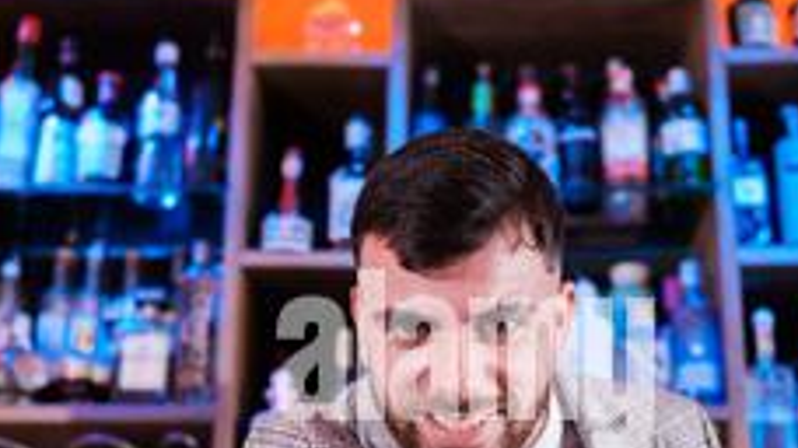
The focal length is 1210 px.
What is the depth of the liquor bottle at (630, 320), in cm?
208.4
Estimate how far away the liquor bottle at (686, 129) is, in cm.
210.0
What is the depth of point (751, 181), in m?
2.119
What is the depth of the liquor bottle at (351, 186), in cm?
215.0
